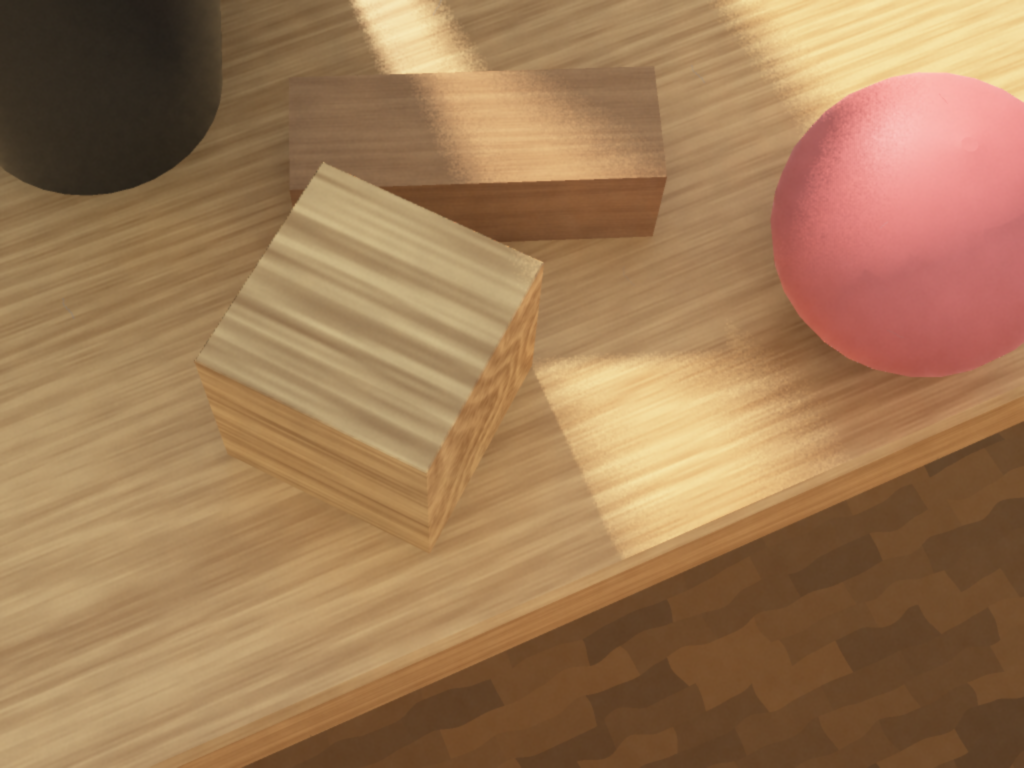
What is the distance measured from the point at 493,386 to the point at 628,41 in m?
0.122

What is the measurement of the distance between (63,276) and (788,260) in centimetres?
16.9

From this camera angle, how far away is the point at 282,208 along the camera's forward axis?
1.246ft

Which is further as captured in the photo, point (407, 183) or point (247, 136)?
point (247, 136)

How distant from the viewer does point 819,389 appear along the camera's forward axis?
366 mm

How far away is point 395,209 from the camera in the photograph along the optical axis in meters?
0.322

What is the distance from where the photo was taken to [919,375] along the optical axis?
342 mm

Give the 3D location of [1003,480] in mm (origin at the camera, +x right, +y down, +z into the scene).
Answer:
(403, 79, 1284)

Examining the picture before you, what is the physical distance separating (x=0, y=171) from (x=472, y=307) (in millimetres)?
140

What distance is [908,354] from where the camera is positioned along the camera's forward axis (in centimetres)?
33.1

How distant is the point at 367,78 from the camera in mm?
363

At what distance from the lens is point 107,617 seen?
1.108 ft

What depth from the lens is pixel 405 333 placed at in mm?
311

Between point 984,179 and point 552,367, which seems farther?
point 552,367

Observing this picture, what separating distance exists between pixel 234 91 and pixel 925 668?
96.0 centimetres

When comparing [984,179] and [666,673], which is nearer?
[984,179]

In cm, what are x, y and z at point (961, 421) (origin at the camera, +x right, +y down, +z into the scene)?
(10.5, 0.9, 36.6)
